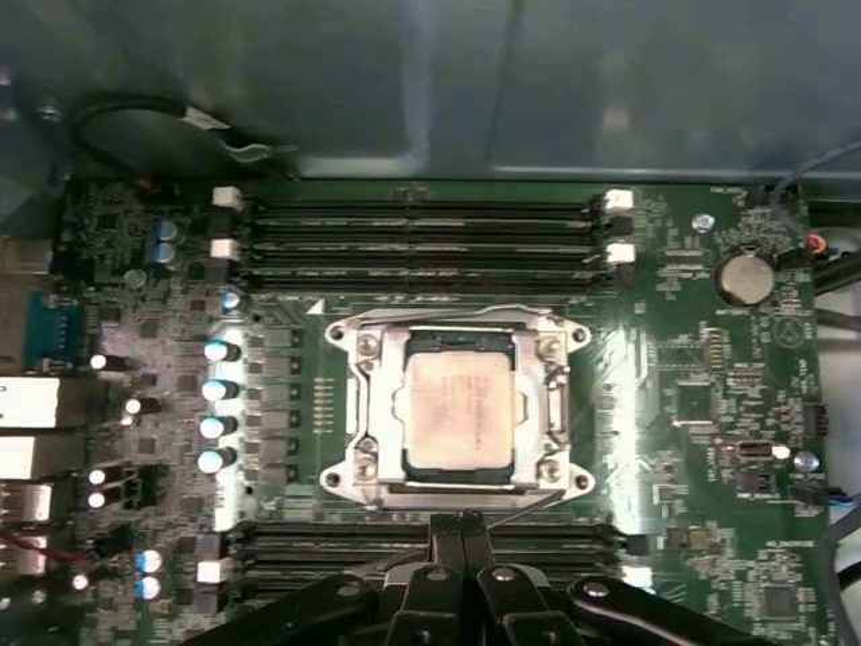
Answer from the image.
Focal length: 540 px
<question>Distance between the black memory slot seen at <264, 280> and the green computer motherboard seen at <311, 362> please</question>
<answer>1.4 inches.</answer>
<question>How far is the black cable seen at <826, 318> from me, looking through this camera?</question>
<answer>8.8 inches.</answer>
